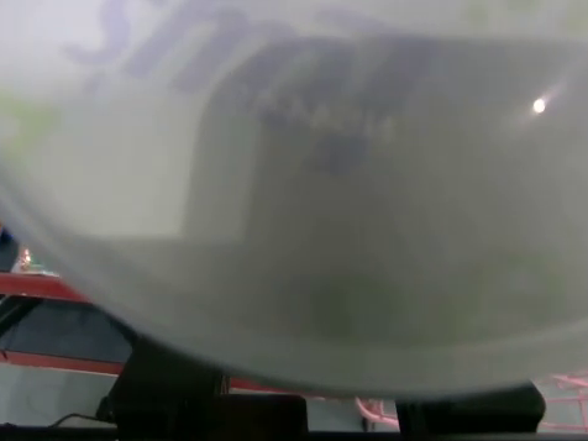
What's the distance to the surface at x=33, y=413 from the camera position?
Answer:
About 99.3 centimetres.
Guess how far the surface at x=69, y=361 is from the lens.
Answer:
About 98.3 centimetres.
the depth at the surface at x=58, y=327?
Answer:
About 101.4 centimetres.
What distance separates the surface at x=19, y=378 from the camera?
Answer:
About 102.1 centimetres.
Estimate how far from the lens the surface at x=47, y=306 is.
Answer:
About 104.1 centimetres.
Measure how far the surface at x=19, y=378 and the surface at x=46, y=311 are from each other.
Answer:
About 18.8 centimetres.
